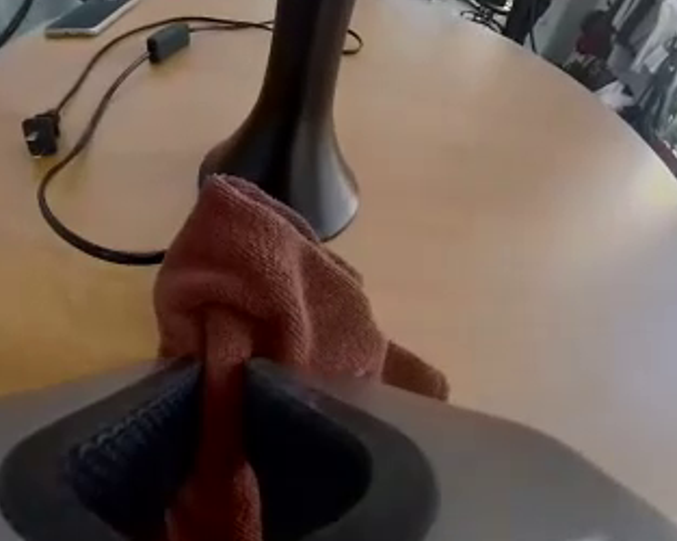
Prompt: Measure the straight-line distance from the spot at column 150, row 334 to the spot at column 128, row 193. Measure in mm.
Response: About 86 millimeters

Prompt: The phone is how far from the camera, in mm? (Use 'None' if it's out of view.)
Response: About 259 millimeters

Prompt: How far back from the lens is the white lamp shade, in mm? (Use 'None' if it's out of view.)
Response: None

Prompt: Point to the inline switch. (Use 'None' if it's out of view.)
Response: column 171, row 42

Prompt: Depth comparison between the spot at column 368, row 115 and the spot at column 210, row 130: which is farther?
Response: The spot at column 368, row 115

